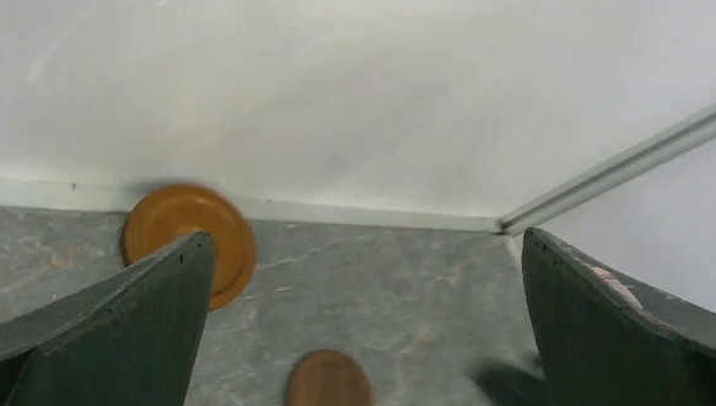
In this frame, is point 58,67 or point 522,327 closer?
point 58,67

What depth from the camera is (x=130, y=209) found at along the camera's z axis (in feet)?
1.424

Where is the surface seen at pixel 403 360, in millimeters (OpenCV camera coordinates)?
(46, 156, 539)

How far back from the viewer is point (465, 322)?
61.9cm

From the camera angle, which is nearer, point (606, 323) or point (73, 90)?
point (606, 323)

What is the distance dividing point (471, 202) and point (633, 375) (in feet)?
2.031

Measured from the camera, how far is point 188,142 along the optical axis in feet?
1.361

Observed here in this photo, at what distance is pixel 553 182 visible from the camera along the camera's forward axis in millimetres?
706

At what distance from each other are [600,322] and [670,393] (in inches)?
0.91

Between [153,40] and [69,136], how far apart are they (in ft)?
0.380

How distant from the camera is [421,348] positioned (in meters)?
0.560

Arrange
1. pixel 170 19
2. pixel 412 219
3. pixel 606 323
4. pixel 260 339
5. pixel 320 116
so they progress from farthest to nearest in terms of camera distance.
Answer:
pixel 412 219, pixel 260 339, pixel 320 116, pixel 170 19, pixel 606 323

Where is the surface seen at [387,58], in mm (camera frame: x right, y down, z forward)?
(21, -102, 374)

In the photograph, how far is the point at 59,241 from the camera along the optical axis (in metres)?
0.390

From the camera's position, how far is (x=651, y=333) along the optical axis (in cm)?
8.1

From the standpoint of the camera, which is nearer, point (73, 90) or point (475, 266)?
point (73, 90)

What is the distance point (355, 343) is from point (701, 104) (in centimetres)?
46.1

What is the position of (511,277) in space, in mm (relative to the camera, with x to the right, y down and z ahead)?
(205, 100, 716)

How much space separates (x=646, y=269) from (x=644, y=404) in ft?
2.140

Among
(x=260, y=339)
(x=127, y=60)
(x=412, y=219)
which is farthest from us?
(x=412, y=219)

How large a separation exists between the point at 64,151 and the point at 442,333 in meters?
0.406

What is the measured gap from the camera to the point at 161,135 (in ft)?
1.301

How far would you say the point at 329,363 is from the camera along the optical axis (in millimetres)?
477
